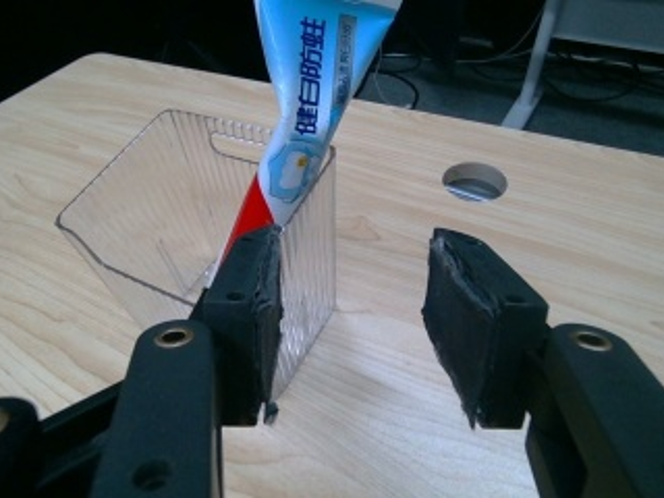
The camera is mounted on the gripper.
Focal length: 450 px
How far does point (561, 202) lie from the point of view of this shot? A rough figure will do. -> Around 342 mm.
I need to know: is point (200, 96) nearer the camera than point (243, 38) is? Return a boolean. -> True
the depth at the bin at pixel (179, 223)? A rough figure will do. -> Looks like 282 mm.
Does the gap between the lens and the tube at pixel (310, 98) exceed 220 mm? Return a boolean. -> False
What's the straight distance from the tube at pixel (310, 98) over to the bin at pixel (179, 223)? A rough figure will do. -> Approximately 148 mm.
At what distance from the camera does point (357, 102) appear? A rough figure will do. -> Somewhere near 463 mm.
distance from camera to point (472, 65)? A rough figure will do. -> About 1802 mm from the camera.
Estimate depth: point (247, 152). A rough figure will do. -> Point (247, 152) sits about 244 mm away.
